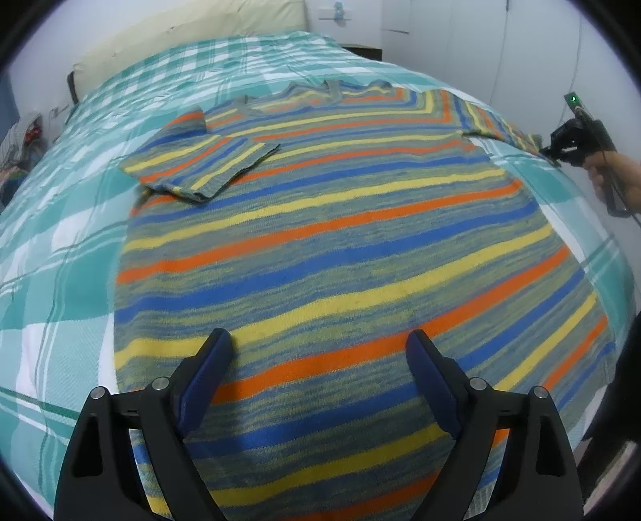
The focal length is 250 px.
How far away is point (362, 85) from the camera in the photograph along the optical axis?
32.5 centimetres

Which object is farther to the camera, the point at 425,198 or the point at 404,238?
the point at 425,198

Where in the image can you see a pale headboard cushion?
(192, 32)

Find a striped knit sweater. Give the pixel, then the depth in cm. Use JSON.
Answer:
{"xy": [329, 248], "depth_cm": 13.8}

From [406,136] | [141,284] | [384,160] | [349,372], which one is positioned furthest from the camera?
[406,136]

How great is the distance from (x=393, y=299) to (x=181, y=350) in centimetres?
11.1

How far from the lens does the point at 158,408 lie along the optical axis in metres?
0.055

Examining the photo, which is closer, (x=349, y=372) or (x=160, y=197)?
(x=349, y=372)

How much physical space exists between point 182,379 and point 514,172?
0.337m

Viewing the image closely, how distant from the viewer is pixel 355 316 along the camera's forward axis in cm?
11.7

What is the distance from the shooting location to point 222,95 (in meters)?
0.337

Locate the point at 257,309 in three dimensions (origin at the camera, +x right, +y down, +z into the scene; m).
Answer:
(-0.030, 0.022, 0.119)

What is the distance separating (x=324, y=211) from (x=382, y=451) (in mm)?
138

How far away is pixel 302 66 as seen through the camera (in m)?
0.477

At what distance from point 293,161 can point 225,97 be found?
0.918 feet

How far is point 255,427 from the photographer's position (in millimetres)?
87

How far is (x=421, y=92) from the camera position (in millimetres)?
308

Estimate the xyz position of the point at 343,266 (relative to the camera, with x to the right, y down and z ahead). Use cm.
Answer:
(1.4, 0.1, 13.3)

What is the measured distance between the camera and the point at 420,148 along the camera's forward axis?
205 millimetres
